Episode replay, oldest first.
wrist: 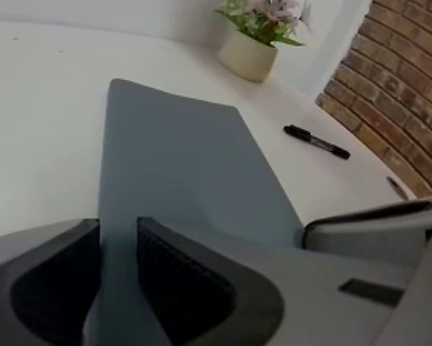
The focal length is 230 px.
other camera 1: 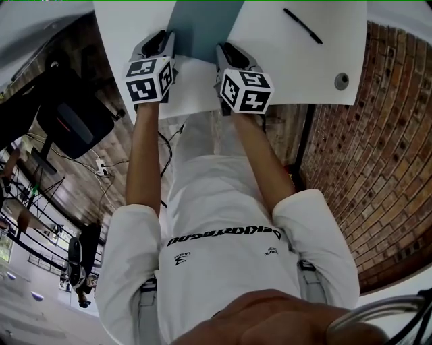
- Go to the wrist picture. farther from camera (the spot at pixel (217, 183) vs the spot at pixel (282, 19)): the spot at pixel (282, 19)
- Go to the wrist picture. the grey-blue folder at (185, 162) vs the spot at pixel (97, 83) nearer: the grey-blue folder at (185, 162)
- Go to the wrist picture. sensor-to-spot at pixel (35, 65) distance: 17 cm
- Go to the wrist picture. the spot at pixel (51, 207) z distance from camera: 11 cm
